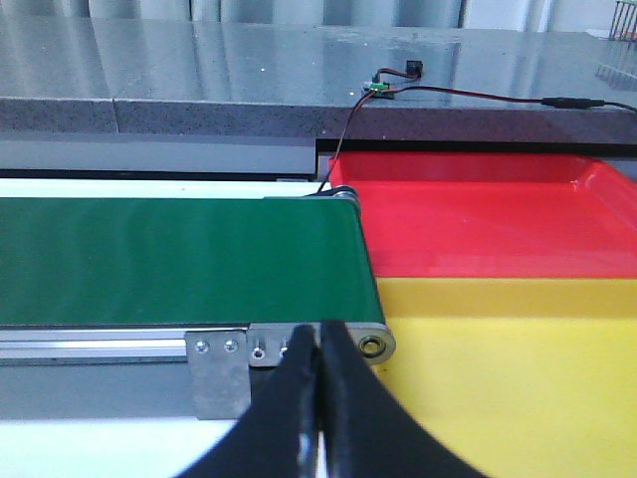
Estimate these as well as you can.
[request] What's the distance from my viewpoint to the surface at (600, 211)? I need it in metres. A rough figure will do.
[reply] That's 0.54 m.
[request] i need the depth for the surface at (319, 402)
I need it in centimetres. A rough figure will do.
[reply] 9 cm or so.
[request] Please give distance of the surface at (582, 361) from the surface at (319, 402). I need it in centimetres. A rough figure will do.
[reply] Straight line: 32 cm.
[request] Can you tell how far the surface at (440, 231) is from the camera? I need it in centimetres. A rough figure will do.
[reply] Around 49 cm.
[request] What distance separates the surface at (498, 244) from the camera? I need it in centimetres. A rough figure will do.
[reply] 47 cm from the camera.
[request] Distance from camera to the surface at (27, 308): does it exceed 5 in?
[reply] yes
